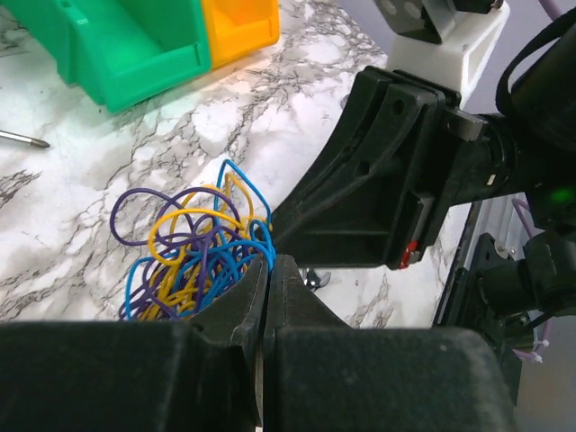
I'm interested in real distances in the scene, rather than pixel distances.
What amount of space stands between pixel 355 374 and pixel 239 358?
21 mm

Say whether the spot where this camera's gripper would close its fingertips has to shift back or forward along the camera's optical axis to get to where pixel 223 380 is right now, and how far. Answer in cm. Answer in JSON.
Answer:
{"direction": "back", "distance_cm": 10.0}

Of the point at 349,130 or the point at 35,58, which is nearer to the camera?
the point at 349,130

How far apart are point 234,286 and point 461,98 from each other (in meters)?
0.138

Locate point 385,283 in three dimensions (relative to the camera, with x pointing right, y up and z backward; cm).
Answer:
(10.7, -7.0, -39.6)

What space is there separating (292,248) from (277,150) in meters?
0.223

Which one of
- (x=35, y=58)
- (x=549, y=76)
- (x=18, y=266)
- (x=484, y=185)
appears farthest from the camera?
(x=35, y=58)

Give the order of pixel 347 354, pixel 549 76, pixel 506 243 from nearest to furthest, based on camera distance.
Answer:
pixel 347 354 < pixel 549 76 < pixel 506 243

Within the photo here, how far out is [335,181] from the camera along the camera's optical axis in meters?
0.182

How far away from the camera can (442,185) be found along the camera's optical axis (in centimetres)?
17.7

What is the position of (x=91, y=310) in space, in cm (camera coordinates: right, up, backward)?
(-14.1, -6.3, -24.7)

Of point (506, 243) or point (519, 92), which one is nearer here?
point (519, 92)

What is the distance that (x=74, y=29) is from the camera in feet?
0.815

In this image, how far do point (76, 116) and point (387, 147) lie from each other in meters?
0.270

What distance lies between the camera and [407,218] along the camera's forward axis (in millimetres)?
188

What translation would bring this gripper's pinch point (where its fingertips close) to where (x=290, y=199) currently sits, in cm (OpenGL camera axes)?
(0.6, 3.0, -4.5)

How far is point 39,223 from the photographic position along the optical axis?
0.253 meters

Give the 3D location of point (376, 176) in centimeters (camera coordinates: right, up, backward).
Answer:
(4.4, 2.2, -18.1)

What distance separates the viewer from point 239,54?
0.387m

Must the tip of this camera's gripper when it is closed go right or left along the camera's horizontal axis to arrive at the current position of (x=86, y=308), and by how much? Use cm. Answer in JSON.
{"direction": "left", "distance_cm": 13.7}

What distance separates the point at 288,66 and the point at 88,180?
0.300 metres

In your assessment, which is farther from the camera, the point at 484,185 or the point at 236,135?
the point at 236,135

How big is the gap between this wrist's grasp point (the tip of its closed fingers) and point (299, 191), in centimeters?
5.8

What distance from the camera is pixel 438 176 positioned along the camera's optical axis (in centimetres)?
17.8

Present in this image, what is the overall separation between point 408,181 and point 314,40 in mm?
426

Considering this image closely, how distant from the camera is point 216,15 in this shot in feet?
1.414

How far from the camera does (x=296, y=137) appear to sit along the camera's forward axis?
16.52 inches
